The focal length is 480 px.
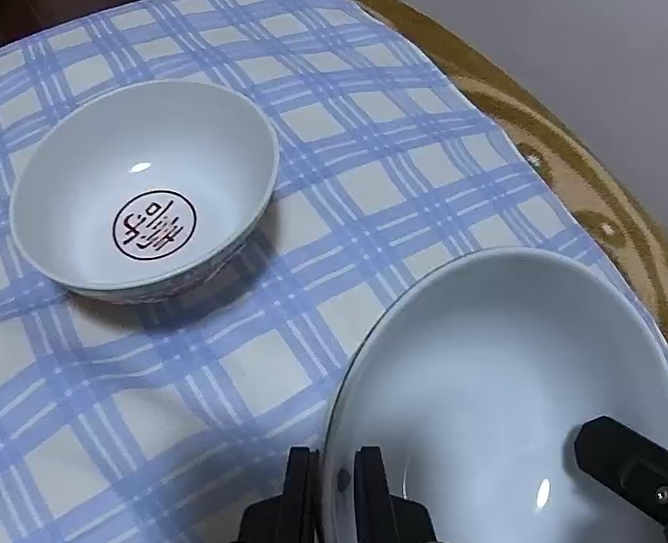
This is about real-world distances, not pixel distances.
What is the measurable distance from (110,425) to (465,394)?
128 mm

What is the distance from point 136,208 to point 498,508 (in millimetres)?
204

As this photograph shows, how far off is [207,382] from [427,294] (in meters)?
0.108

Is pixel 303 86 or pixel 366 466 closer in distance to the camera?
pixel 366 466

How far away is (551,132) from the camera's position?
14.37 inches

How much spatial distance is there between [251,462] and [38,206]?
0.460ft

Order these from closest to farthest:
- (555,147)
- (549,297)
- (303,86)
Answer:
(549,297), (303,86), (555,147)

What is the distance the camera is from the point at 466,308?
13.3 cm

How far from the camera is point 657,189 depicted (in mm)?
907

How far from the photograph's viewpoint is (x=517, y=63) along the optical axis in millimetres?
1050

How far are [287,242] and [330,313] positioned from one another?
0.134 feet

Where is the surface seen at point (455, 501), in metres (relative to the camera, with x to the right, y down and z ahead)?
(0.039, 0.072, 0.137)

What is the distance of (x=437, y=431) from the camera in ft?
0.460

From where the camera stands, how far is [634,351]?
0.403 ft

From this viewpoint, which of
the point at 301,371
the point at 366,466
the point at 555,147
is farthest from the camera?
the point at 555,147

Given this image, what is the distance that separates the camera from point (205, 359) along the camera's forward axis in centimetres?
19.4

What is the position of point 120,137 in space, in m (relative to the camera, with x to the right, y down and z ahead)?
(-0.102, -0.068, 0.212)

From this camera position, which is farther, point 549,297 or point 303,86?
point 303,86

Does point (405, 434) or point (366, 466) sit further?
point (405, 434)

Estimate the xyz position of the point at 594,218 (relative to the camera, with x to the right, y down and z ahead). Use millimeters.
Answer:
(195, -45, 325)

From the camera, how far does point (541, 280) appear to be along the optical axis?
0.418ft

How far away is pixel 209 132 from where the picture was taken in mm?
217

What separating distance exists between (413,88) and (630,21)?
2.708 feet
